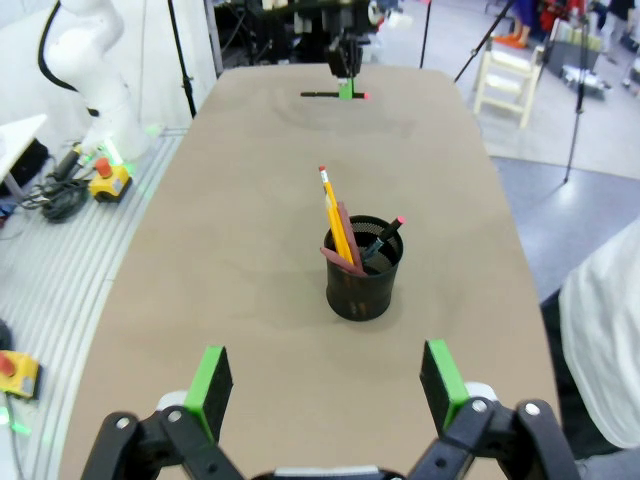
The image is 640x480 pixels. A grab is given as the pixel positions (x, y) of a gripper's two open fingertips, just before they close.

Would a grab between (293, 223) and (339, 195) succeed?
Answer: No

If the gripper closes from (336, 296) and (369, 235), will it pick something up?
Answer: Yes

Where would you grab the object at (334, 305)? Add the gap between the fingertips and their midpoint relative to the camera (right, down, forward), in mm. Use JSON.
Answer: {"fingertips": [[314, 268], [359, 225]], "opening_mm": 76, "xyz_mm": [19, -5, 388]}

